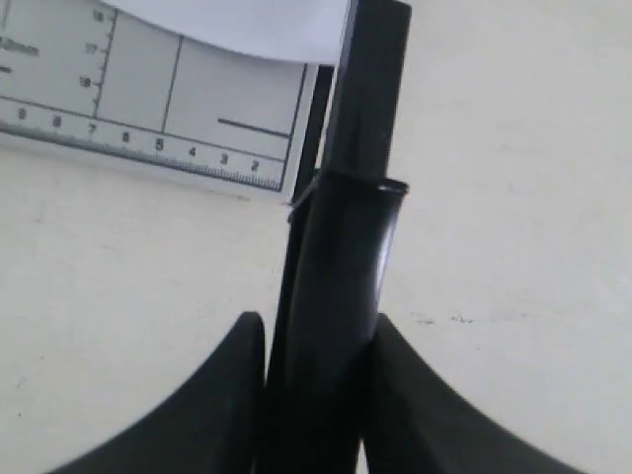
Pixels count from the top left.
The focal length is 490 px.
Estimate how far from the lens point (328,253) is. Roughly is fine.
~9 cm
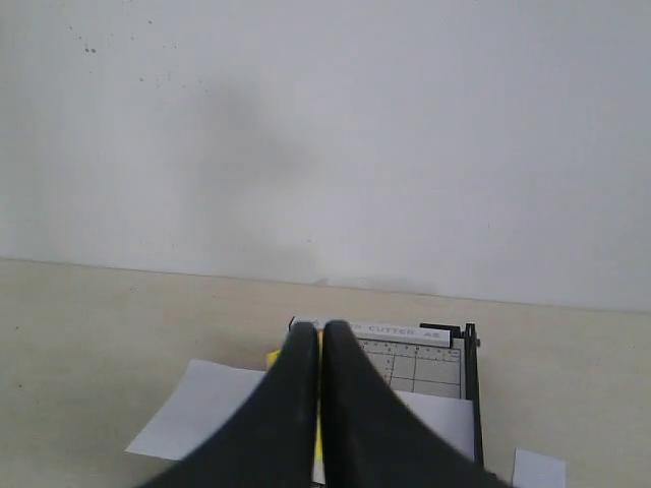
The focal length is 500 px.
Estimate how far from the lens point (504,23) is. Roughly is fine.
~50 cm
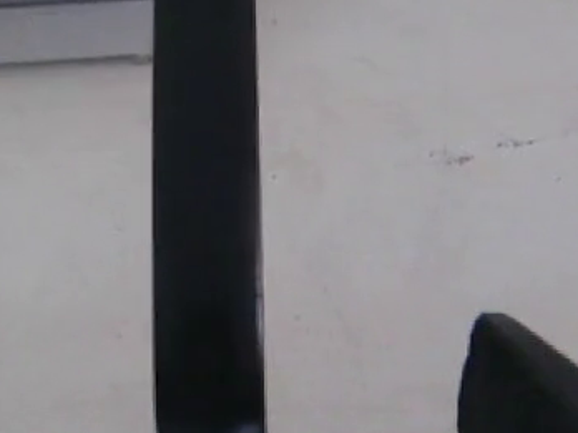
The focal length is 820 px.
Estimate how far from the lens point (55,180) is. Roughly is fine.
~23 cm
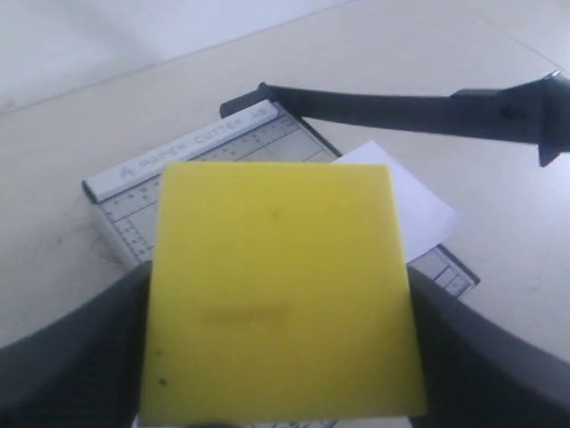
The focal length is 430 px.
Estimate how far from the lens point (335,160) is. Roughly is fine.
~35 cm
